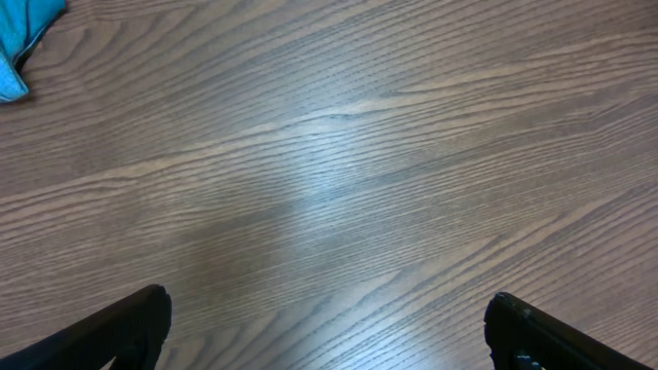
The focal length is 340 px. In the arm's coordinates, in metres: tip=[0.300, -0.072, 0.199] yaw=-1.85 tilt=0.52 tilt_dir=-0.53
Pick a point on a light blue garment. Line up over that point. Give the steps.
Light blue garment: at (22, 37)
Where the gripper would land: (296, 233)
Offset right in the image ~ -0.221 m
Offset up in the image ~ 0.157 m
Image right, in the arm's axes = (cos(yaw), sin(yaw)) = (cos(-1.85), sin(-1.85)) = (-0.276, -0.961)
Image up, in the arm's axes = (-sin(yaw), cos(yaw)) = (0.961, -0.276)
Move = offset right * image right + offset up * image up = -0.221 * (-0.276, -0.961) + 0.157 * (0.961, -0.276) = (0.212, 0.169) m
New position = tip + move = (0.300, -0.072) + (0.212, 0.169) = (0.512, 0.097) m
Length of the move = sqrt(0.212**2 + 0.169**2) = 0.271 m
Lined up before moving (within 0.02 m)? 0.271 >= 0.02, so no
